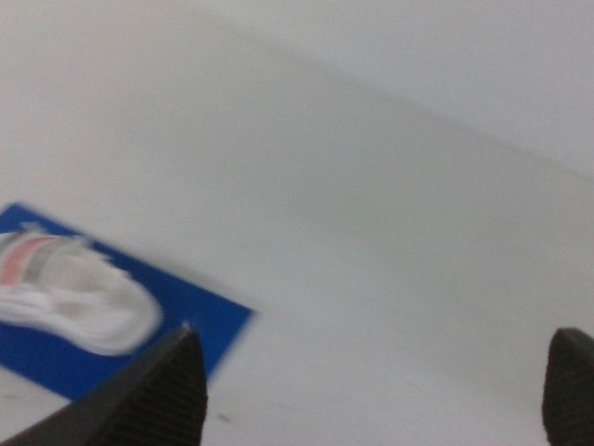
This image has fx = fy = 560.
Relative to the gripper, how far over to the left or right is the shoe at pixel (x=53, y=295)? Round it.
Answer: From here, 0.17m to the left.
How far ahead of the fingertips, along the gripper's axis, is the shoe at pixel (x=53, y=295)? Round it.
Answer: About 0.18m.
